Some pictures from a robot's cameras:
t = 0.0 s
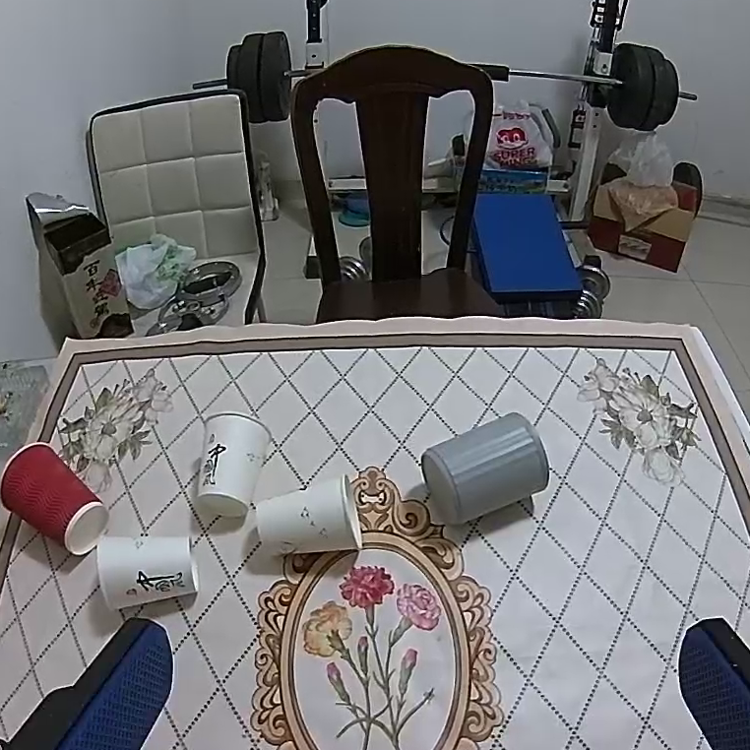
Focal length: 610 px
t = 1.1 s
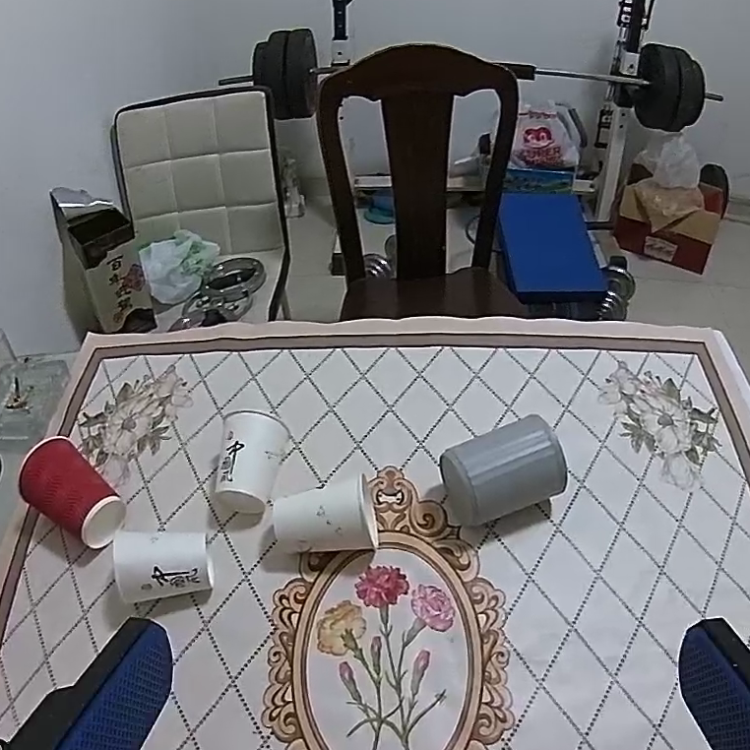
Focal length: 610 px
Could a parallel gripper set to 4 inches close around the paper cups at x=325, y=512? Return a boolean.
true

